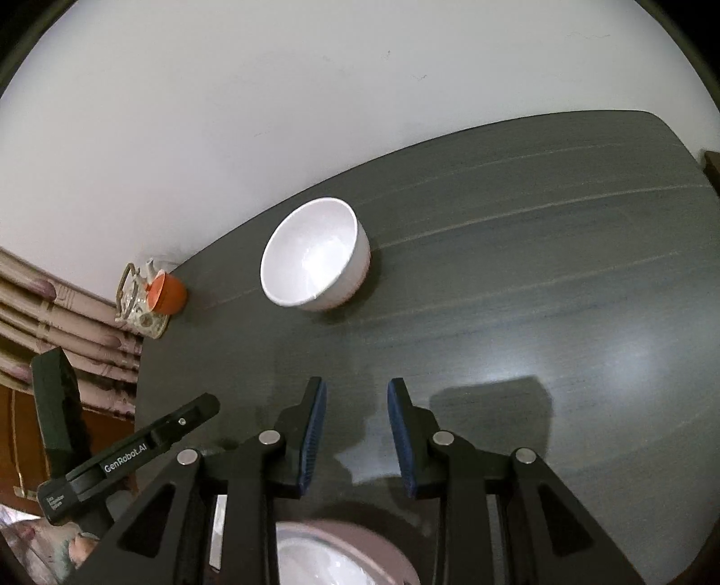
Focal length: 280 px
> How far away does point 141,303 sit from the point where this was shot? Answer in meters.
0.469 meters
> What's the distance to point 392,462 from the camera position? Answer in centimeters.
21.8 centimeters
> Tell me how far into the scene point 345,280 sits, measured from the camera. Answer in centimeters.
24.4 centimeters
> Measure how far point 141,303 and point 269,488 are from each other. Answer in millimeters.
607 millimeters
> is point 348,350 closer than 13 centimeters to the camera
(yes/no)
No
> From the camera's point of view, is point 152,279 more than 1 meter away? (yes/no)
No
